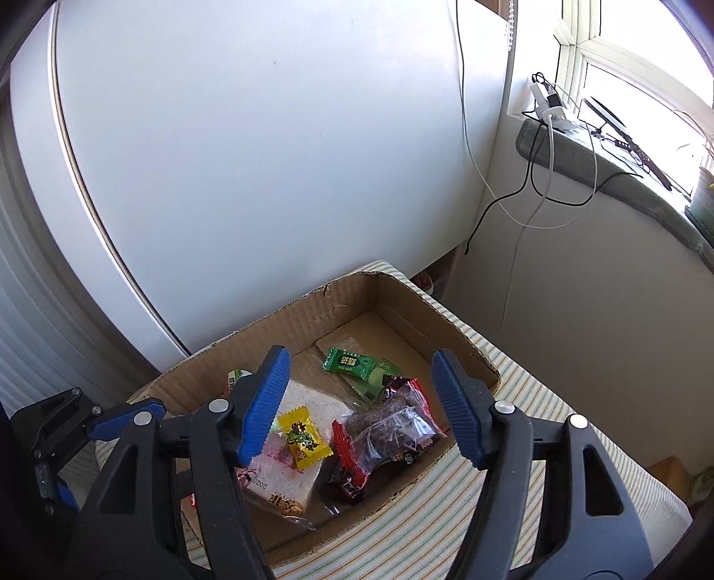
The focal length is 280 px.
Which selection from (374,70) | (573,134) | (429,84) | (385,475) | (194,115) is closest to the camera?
(194,115)

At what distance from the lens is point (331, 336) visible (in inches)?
11.12

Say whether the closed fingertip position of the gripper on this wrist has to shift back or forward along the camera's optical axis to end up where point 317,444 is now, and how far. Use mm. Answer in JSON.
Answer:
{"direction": "forward", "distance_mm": 38}

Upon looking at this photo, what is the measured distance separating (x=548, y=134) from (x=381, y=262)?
0.391 m

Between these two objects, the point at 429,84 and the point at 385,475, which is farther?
the point at 429,84

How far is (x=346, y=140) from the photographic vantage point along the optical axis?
10.17 inches

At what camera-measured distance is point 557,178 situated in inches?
14.92

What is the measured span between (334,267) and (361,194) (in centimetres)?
10.3

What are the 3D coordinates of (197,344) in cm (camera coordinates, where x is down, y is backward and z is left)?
(7.0, -27.2, 18.4)

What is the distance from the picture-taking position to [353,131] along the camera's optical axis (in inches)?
10.03

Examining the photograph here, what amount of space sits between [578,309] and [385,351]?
18.07 inches

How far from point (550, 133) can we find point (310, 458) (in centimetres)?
54.0

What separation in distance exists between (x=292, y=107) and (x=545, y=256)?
0.514 metres

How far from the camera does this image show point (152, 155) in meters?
0.143

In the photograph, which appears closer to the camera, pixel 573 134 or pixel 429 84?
pixel 429 84

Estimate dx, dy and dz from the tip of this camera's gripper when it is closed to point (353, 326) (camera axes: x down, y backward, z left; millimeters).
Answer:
(11, -164, 6)

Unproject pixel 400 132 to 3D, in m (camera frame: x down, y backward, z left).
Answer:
(-0.182, -0.296, -0.050)

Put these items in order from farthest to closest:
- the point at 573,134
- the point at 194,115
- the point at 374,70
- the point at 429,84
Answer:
the point at 573,134 > the point at 429,84 > the point at 374,70 > the point at 194,115

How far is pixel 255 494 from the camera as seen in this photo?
0.141 meters

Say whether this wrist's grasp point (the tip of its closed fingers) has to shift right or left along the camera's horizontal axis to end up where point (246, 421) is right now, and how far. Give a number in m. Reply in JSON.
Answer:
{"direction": "left", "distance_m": 0.033}

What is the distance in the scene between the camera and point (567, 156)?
0.344 m

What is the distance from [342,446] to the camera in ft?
0.553

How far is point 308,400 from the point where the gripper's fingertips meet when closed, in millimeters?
105

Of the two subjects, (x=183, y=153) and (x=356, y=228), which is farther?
(x=356, y=228)

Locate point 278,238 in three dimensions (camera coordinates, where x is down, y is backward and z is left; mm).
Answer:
(-47, -275, 83)

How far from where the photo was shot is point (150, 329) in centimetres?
21.2

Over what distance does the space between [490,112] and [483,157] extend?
0.096 meters
